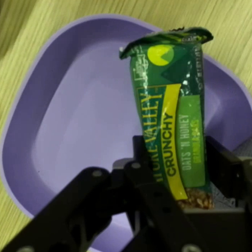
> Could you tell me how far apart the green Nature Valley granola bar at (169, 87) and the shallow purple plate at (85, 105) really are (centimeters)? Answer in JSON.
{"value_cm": 11.1}
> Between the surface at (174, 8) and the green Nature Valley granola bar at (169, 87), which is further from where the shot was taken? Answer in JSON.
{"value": "surface at (174, 8)"}
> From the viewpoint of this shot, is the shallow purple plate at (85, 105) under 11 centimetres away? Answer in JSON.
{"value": false}
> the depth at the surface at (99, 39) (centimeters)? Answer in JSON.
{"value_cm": 21.9}
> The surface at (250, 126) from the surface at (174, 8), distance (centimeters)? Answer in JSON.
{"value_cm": 11.3}
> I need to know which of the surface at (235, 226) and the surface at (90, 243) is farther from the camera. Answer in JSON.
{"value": "surface at (90, 243)"}
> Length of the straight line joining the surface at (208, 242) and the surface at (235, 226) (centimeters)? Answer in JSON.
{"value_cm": 1.4}
